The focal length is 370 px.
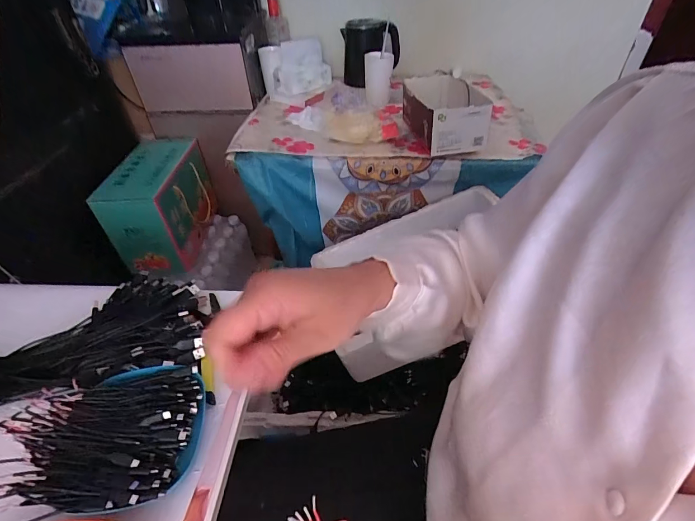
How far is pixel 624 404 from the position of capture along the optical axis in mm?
178

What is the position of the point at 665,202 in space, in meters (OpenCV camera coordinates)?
(0.160, -0.029, 0.184)

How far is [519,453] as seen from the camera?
225 millimetres

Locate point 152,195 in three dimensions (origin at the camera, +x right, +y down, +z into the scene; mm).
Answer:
(-451, -149, 843)

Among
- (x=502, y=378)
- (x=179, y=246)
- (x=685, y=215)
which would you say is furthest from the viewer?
(x=179, y=246)

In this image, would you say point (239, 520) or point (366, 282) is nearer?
point (366, 282)

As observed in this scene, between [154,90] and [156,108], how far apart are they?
0.220ft

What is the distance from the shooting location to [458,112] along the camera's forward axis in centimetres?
69.8

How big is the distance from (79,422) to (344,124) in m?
0.70

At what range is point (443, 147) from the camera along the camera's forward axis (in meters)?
0.76

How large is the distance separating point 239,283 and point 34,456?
2.437 ft

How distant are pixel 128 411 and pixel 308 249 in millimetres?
646

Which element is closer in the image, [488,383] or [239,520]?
[488,383]

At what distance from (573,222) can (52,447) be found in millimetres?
480

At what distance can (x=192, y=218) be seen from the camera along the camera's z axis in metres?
1.00

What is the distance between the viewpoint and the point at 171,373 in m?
0.41

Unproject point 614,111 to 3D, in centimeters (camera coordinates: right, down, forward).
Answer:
(16.3, -9.1, 22.3)

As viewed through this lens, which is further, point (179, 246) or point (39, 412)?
point (179, 246)

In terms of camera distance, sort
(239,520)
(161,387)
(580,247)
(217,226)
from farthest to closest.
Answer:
(217,226), (161,387), (239,520), (580,247)

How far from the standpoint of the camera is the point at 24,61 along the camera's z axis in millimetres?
743

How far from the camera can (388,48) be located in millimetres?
993

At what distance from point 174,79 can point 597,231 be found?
1018 millimetres

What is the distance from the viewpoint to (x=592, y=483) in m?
0.19
